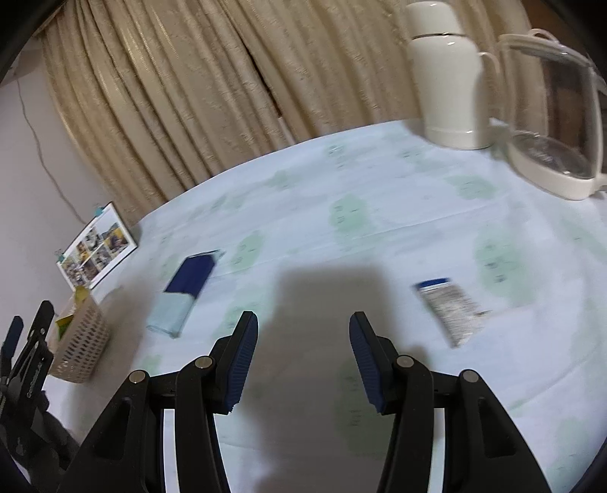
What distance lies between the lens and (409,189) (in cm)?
23.5

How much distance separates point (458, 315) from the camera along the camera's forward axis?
0.11 m

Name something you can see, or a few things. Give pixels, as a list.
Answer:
- cream thermos (447, 76)
- glass kettle (554, 117)

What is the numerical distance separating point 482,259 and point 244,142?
85.0cm

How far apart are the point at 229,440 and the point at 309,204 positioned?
264mm

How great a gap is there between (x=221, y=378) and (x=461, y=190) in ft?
0.88

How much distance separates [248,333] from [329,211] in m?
0.19

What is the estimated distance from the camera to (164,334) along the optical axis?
8.30 inches

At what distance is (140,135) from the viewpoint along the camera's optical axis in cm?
71.4

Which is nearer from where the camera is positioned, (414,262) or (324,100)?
(414,262)

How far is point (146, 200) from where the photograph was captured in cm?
96.9

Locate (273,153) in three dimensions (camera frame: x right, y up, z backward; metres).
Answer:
(-0.057, 0.205, -0.425)

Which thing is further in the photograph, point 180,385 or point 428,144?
point 428,144

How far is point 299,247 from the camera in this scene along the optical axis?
0.763 feet

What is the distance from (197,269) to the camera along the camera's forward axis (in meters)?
0.25

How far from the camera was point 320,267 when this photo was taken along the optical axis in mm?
202

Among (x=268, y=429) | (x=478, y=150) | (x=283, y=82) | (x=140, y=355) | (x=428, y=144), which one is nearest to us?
(x=268, y=429)

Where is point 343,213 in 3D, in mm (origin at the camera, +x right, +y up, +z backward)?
(45, 48, -247)
